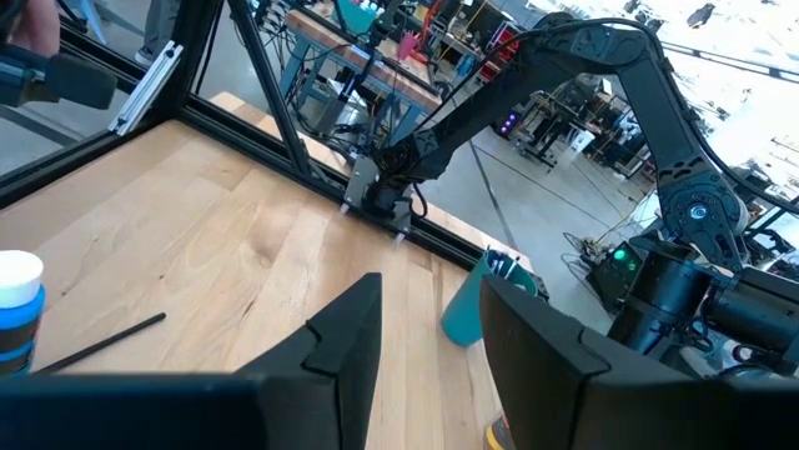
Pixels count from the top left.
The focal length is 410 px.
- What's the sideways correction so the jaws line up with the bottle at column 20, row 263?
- 9.1 in to the left
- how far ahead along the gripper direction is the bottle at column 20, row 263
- 4.5 in
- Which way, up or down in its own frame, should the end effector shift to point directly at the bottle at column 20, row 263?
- down
